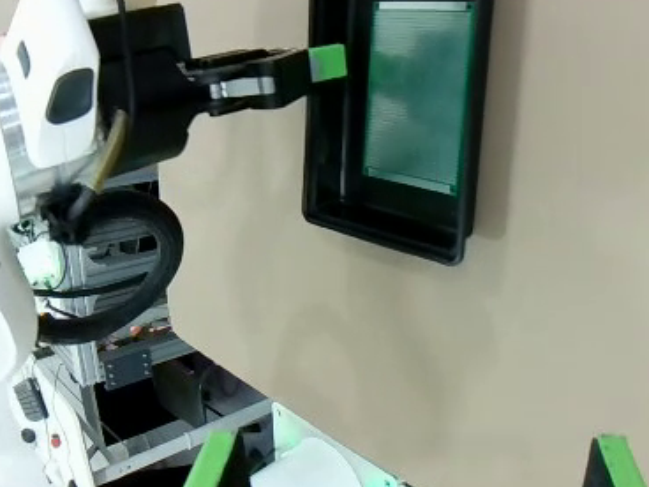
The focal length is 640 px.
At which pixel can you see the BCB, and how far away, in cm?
(417, 97), 39.5 cm

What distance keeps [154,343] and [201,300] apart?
127.0cm

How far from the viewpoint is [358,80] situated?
1.401ft

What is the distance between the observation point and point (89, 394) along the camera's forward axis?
8.178 feet

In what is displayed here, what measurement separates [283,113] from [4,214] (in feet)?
0.89

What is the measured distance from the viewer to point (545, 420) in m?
0.36

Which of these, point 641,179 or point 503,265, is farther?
point 503,265

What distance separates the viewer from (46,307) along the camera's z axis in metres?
1.66

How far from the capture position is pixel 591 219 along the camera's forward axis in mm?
318

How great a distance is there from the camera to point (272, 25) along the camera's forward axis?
50.0 cm

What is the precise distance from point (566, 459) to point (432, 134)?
222mm

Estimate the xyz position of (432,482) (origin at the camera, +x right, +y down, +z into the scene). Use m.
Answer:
(0.080, 0.182, 0.451)

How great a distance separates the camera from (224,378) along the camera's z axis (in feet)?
7.75

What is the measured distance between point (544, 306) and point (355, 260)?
161 millimetres

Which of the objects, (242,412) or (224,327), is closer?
(224,327)

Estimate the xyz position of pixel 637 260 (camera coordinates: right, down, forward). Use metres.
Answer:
(0.163, 0.008, 0.300)

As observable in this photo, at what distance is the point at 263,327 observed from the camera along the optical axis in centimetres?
58.7

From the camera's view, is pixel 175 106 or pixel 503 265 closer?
pixel 175 106
